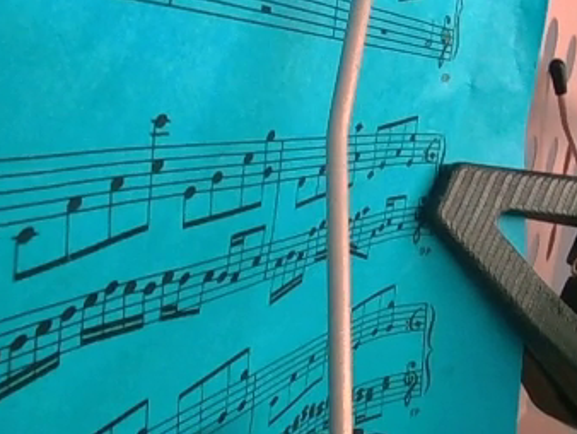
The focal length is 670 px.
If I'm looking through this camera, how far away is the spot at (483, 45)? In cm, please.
15.3 cm

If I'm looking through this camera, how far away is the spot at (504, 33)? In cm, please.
15.7 cm

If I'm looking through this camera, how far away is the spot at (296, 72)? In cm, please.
10.3 cm

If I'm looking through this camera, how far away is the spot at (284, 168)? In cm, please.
10.5 cm

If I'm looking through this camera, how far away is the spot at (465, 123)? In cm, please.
15.5 cm

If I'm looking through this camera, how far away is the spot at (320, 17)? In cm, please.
10.6 cm

